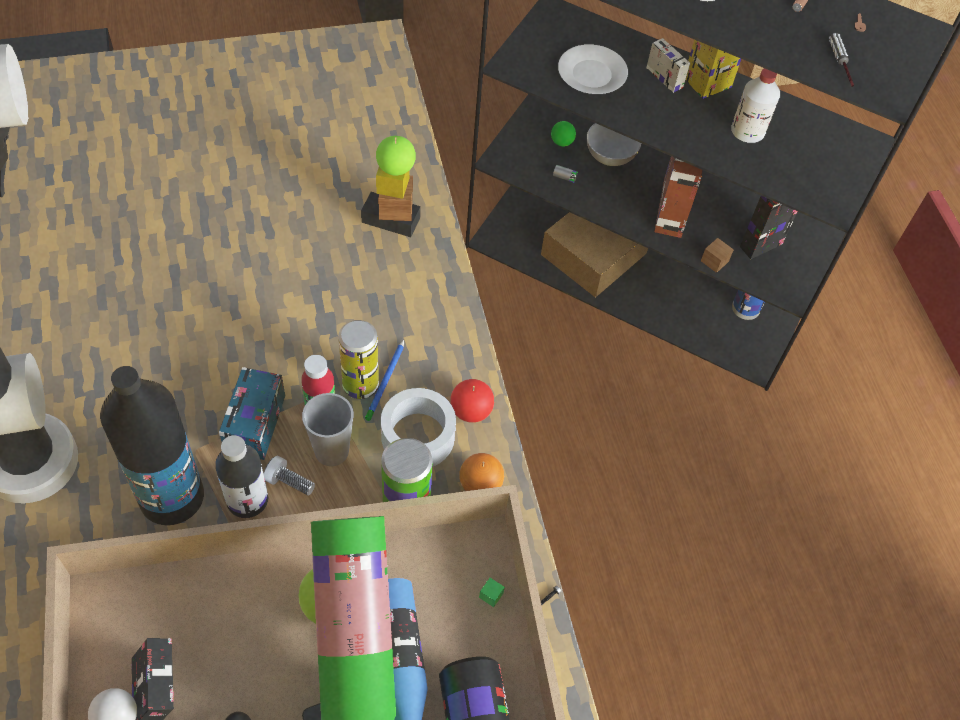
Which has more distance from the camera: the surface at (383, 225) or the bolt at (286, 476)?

The surface at (383, 225)

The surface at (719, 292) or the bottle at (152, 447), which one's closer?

The bottle at (152, 447)

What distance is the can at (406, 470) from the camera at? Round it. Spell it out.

Five feet

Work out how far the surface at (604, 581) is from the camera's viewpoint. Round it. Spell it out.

Eight feet

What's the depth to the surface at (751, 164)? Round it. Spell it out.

Seven feet

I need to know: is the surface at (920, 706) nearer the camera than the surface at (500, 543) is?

No

